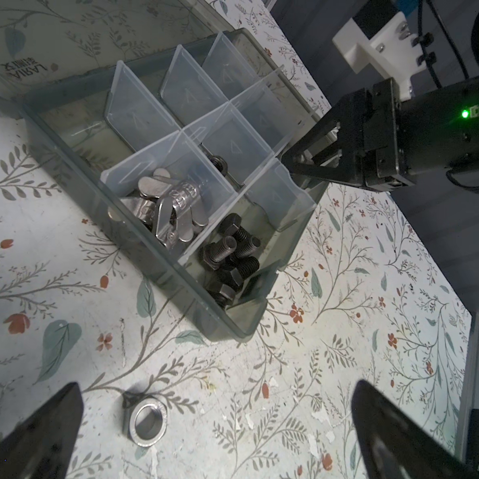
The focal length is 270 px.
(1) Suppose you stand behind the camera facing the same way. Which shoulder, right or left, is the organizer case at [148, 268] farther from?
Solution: Right.
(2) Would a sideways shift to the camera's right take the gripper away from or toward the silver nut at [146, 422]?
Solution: Away from.
